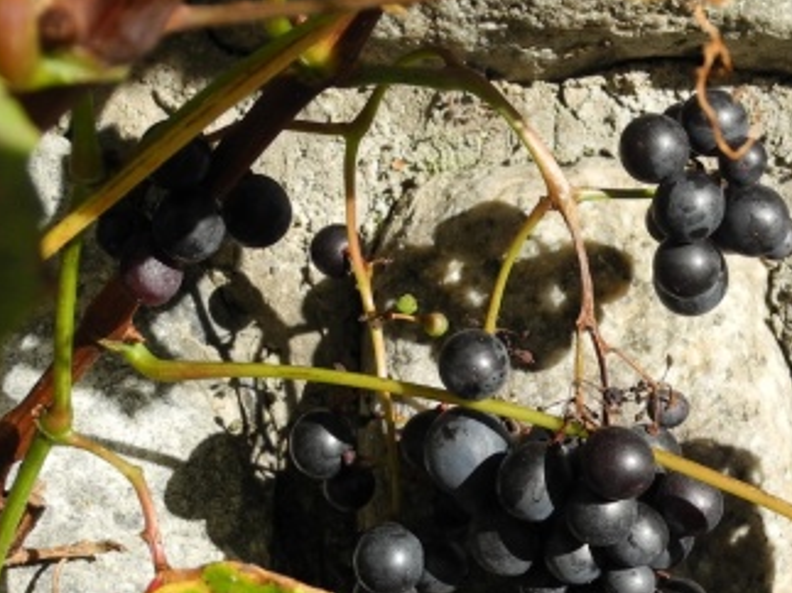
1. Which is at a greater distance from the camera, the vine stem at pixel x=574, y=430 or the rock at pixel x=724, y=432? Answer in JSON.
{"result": "rock"}
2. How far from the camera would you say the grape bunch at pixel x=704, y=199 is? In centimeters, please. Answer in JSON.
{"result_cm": 43.2}
